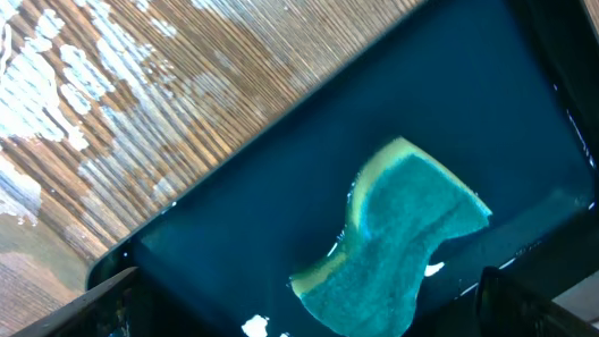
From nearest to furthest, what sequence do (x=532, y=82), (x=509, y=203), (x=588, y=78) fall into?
(x=588, y=78)
(x=532, y=82)
(x=509, y=203)

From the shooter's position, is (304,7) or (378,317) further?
(378,317)

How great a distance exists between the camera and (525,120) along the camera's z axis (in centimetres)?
20.6

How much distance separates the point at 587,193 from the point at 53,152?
0.32 m

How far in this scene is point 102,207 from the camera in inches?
8.47

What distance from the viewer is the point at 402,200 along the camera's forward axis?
0.19 metres

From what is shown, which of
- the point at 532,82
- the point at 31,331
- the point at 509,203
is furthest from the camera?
the point at 509,203

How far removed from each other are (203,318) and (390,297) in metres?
0.12

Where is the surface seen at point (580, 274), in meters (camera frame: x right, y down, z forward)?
(0.162, 0.061, 0.207)

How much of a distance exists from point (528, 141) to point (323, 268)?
143mm

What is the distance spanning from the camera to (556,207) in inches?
8.99

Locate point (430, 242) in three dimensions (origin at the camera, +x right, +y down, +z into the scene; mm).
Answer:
(72, 40, 200)

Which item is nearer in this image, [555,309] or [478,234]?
[555,309]

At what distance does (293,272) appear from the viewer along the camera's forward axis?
0.23 meters

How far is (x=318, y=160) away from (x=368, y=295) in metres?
0.08

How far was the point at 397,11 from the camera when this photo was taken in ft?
0.61

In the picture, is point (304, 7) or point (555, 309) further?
point (304, 7)

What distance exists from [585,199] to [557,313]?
0.21 metres

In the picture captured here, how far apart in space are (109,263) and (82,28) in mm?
121

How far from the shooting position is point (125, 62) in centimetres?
18.7

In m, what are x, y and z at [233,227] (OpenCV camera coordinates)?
(-0.039, 0.035, 0.221)

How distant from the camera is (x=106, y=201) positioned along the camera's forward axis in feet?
0.70

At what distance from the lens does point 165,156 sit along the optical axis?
206mm
